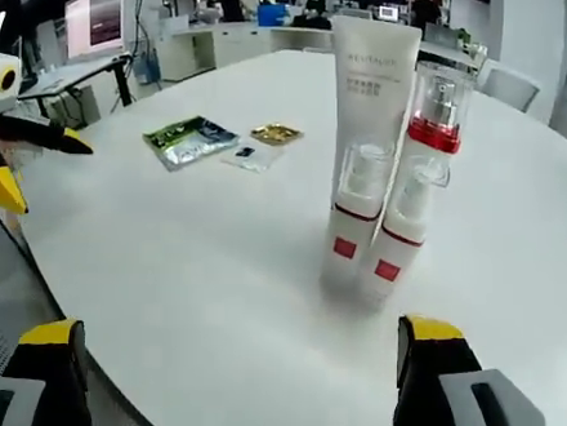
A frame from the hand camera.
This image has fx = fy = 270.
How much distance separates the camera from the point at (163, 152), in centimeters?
37.7
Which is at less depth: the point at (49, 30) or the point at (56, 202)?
point at (56, 202)
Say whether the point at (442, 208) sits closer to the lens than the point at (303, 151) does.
yes
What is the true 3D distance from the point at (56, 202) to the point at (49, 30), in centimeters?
568.2
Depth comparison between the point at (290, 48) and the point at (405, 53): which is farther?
point at (290, 48)
